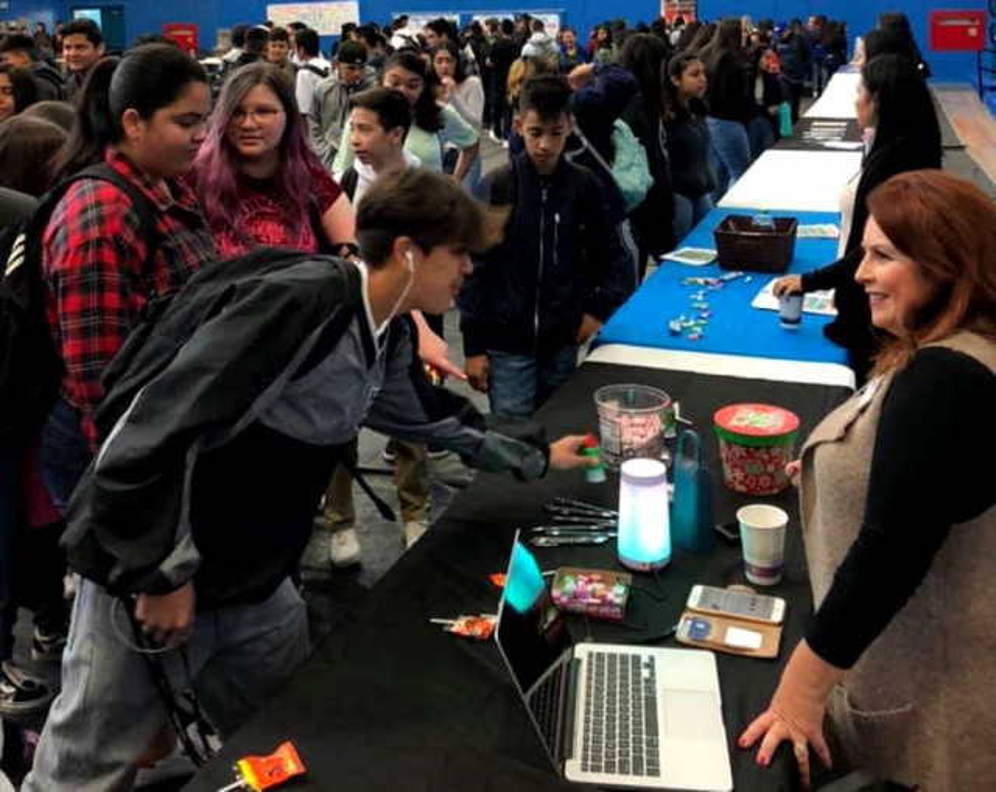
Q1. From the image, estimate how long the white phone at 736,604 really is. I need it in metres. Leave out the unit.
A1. 0.18

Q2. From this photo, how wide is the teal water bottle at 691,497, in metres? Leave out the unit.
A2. 0.07

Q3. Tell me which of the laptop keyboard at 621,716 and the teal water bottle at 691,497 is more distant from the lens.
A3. teal water bottle

